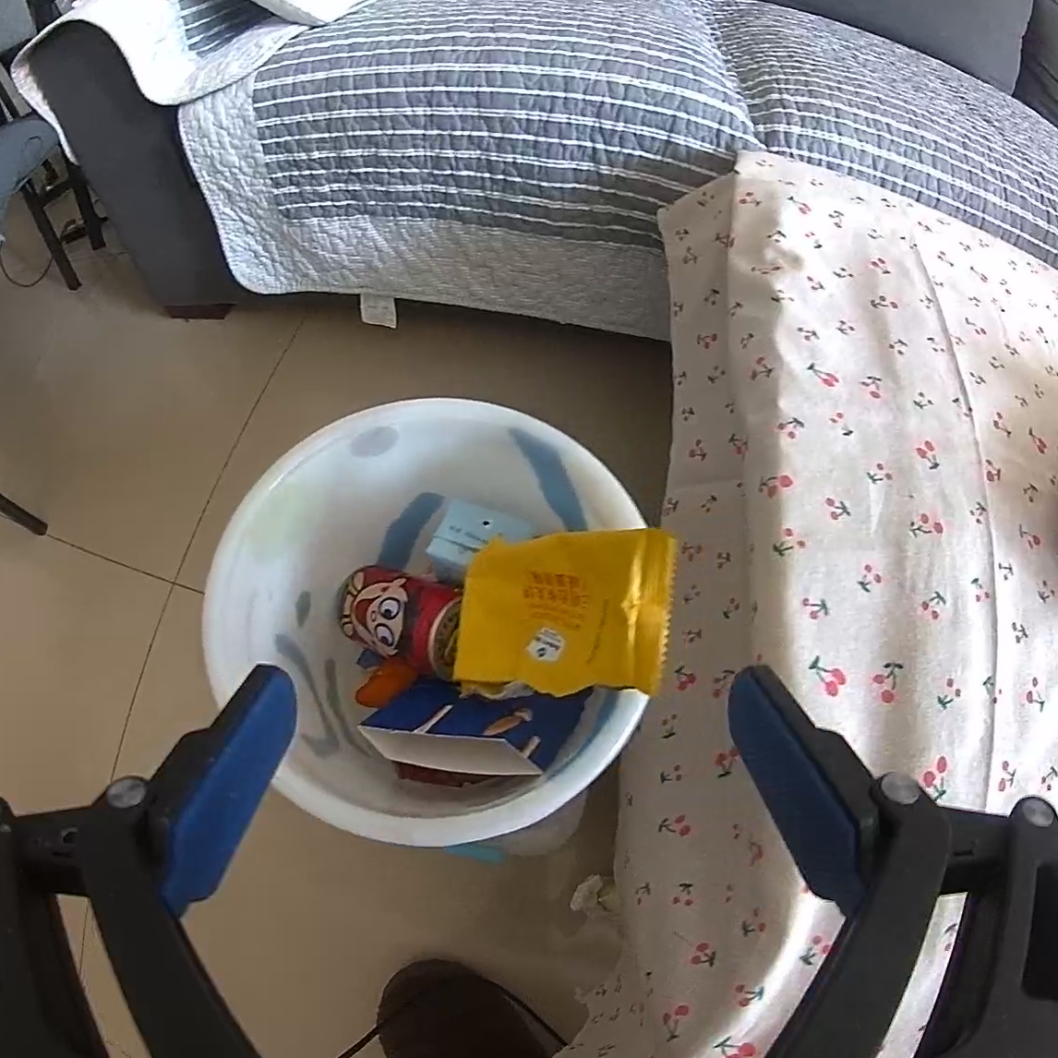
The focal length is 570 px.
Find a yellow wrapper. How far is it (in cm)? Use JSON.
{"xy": [568, 612], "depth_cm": 21.6}
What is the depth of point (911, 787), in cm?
6.3
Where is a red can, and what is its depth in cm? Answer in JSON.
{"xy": [397, 617], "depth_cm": 29.0}
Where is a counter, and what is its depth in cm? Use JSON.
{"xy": [951, 400], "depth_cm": 23.3}
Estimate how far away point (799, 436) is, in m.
0.232
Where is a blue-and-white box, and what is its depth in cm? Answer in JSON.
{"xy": [457, 741], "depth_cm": 24.1}
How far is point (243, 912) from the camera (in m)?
0.401
